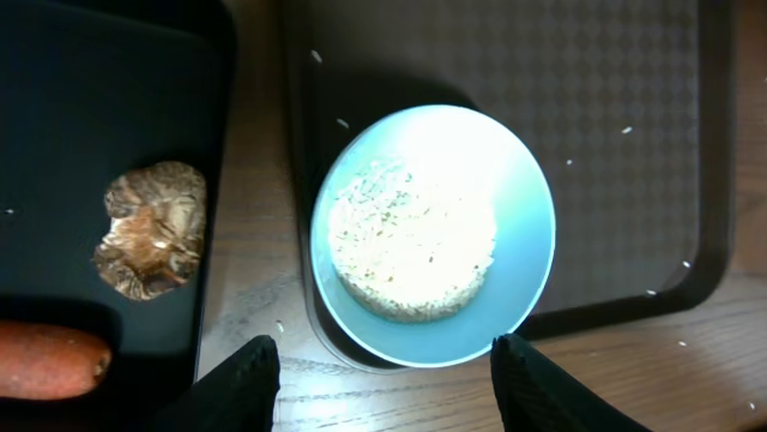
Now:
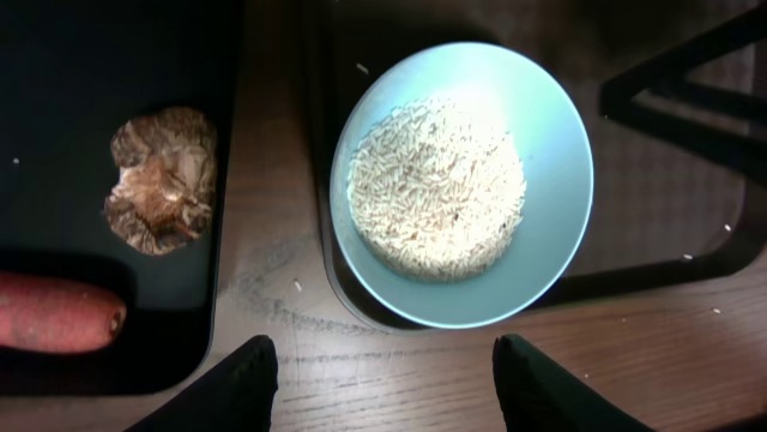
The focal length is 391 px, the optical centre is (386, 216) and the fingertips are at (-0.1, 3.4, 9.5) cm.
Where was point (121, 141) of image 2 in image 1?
[115, 193]
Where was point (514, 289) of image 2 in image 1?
[487, 327]
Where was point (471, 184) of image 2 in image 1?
[445, 228]
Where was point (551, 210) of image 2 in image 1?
[519, 251]
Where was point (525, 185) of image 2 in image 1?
[495, 228]
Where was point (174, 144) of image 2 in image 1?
[165, 196]
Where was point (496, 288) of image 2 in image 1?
[470, 326]
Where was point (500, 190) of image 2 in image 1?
[472, 233]
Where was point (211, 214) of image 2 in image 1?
[198, 260]
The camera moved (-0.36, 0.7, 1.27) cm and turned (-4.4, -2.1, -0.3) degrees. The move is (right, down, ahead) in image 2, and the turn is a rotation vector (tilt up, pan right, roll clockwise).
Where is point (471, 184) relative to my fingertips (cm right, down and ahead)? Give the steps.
Same point in image 1: (445, 228)
Lens distortion: small, but there's too little parallax to triangulate reliably
Depth by eye ≈ 19.6 cm
Right of the camera = (x − centre x) × depth ÷ focal length = (471 − 386) × 19.6 ÷ 391 = 4.3 cm
Down from the camera = (y − centre y) × depth ÷ focal length = (184 − 216) × 19.6 ÷ 391 = -1.6 cm
Offset = (right, down, depth) − fingertips = (4.3, -1.6, 19.6) − (-0.1, 3.4, 9.5) = (4.4, -5.0, 10.1) cm
Between the fingers? no
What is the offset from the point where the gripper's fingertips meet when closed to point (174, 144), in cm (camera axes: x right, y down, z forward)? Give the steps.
Same point in image 1: (165, 196)
Lens distortion: small
Without the rotation = (165, 196) rotated by (4.4, 2.1, 0.3) degrees = (182, 165)
Shift in y = 165 − 144 = 21 px
Pixels from centre = 165 − 216 = -51 px
Depth = (focal length × move down − pixels from centre × move ahead) ÷ shift = (391 × 0.7 − (-51) × 1.27) ÷ 21 = (273.7 − (-64.77)) ÷ 21 = 338.47 ÷ 21 = 16.1 cm
Right of the camera = (x − centre x) × depth ÷ focal length = (174 − 386) × 16.1 ÷ 391 = -8.7 cm
Down from the camera = (y − centre y) × depth ÷ focal length = (144 − 216) × 16.1 ÷ 391 = -3.0 cm
Offset = (right, down, depth) − fingertips = (-8.7, -3.0, 16.1) − (-0.1, 3.4, 9.5) = (-8.6, -6.4, 6.6) cm
Between the fingers? no
